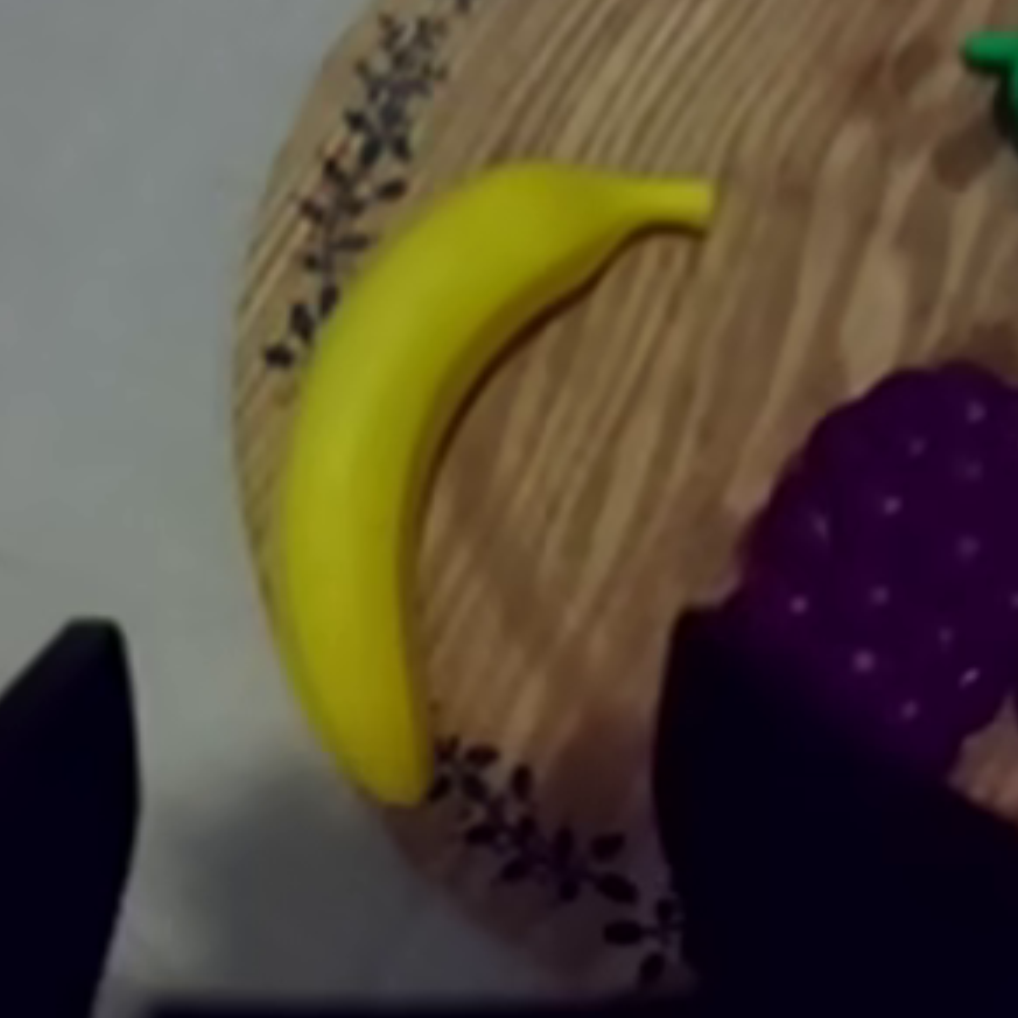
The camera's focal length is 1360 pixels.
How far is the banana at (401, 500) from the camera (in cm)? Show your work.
Actual size ≈ 13.4 cm
Edge pixels: (300, 704), (569, 166)
Size in pixels = √((569 − 300)² + (704 − 166)²) = 602 px
Distance = focal length × actual size ÷ size in pixels = 1360 × 13.4 ÷ 602 = 30.3 cm
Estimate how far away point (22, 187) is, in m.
0.378
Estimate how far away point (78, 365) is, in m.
0.361
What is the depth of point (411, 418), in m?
0.291
